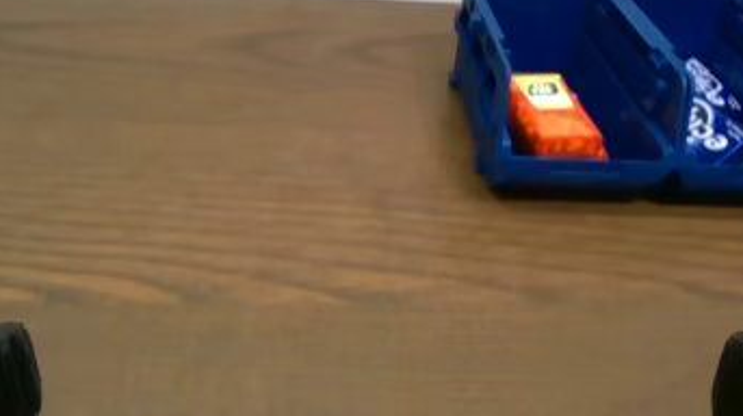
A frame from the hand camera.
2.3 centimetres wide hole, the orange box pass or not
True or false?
false
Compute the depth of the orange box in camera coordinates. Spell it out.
thirty-eight centimetres
